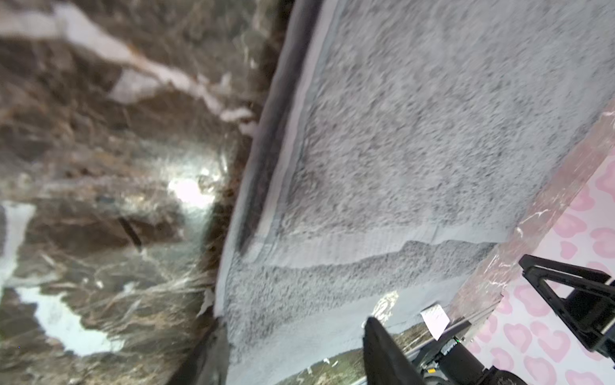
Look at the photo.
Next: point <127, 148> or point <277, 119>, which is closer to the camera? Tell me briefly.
Comparing point <127, 148> with point <277, 119>, the nearer to the camera is point <127, 148>.
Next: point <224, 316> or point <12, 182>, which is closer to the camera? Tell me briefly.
Comparing point <224, 316> with point <12, 182>, the nearer to the camera is point <12, 182>.
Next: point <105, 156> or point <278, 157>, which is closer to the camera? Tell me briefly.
Comparing point <105, 156> with point <278, 157>, the nearer to the camera is point <105, 156>.
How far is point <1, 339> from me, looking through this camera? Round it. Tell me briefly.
The depth of point <1, 339> is 0.09m.
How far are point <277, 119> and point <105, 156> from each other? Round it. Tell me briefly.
The 3D distance between point <277, 119> and point <105, 156> comes to 0.06m.
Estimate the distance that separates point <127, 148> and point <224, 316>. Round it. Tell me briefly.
Point <127, 148> and point <224, 316> are 0.09m apart.
